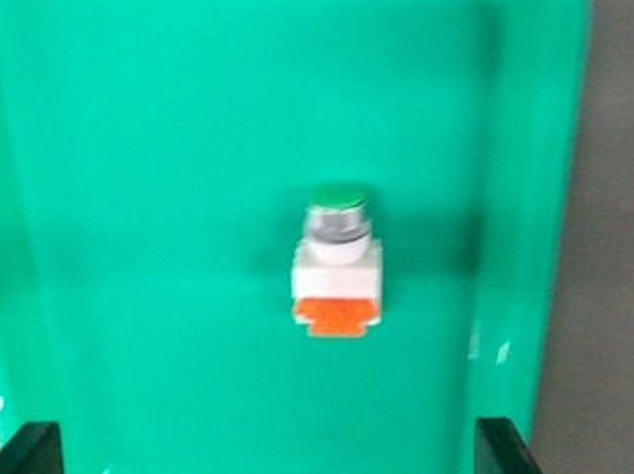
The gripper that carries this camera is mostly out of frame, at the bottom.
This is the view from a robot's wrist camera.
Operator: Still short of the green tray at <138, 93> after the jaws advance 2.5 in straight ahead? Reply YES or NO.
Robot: YES.
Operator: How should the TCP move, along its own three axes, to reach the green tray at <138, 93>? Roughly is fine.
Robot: 3 in left, 4 in up, 6 in forward.
